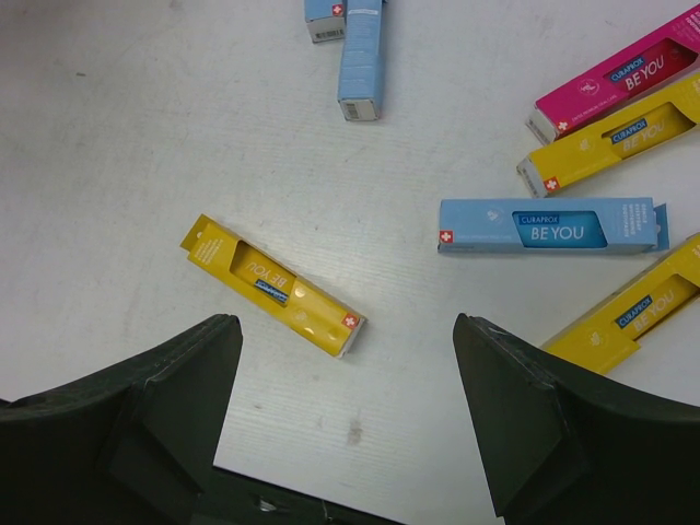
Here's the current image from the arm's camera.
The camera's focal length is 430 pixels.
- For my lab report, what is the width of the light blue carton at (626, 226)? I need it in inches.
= 1.6
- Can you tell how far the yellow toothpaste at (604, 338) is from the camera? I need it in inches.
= 11.9
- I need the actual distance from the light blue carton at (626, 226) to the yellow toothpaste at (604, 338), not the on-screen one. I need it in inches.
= 3.4
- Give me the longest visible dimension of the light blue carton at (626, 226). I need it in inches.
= 6.7
